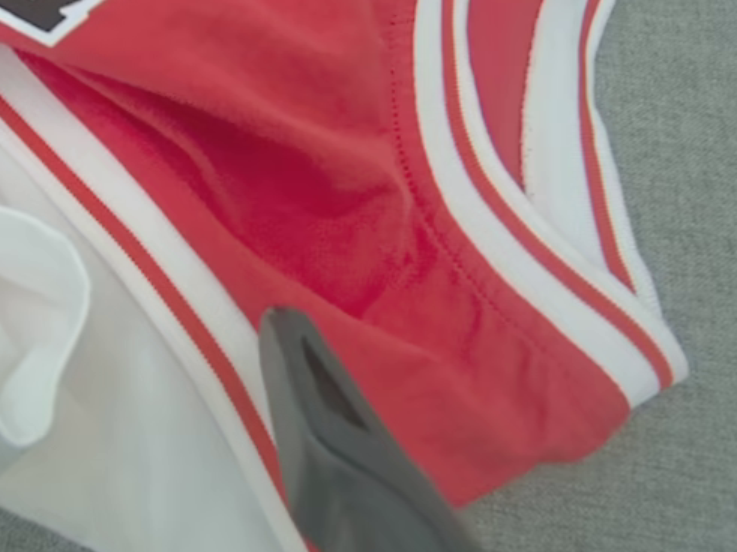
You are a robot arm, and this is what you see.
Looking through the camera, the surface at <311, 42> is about 5.9 in away.
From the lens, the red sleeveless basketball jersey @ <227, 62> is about 5.4 in away.
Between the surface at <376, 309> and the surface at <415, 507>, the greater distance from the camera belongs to the surface at <376, 309>.
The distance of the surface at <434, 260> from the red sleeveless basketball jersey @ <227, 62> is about 2.4 in.
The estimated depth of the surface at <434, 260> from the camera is 6.6 in.
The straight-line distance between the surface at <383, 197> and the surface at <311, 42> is 1.4 in.
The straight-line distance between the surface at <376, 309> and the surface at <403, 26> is 2.6 in.
